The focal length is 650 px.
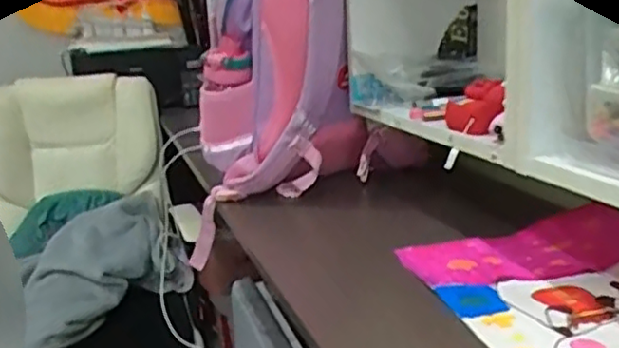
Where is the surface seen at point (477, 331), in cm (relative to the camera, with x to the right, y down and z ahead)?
(14.0, 13.1, 54.2)

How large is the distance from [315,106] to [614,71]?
457 mm

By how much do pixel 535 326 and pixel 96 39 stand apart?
1.835 meters

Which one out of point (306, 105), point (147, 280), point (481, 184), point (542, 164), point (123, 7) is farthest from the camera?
point (123, 7)

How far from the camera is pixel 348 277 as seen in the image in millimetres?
1009

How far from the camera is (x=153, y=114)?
1.912 meters

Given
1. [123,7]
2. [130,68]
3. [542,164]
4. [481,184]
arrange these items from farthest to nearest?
[123,7] → [130,68] → [481,184] → [542,164]

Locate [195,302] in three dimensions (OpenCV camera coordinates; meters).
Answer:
(-0.277, 0.311, 1.567)

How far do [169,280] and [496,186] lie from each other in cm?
81.0

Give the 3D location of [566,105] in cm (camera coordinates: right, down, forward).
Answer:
(21.0, -5.6, 52.9)

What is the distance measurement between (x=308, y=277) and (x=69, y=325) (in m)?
0.606

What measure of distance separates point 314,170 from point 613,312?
474 millimetres

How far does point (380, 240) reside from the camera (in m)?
1.010

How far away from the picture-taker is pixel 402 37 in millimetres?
917

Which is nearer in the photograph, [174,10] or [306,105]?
[306,105]

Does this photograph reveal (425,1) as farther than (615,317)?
Yes

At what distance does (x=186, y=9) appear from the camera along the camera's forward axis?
2.275 metres

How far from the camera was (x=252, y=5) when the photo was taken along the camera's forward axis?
0.897 m

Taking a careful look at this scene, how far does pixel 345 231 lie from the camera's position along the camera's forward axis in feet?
3.261

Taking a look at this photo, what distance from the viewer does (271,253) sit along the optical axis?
3.230 ft

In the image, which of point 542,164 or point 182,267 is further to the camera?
point 182,267

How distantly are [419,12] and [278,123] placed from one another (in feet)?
0.837

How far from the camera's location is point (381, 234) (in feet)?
3.305
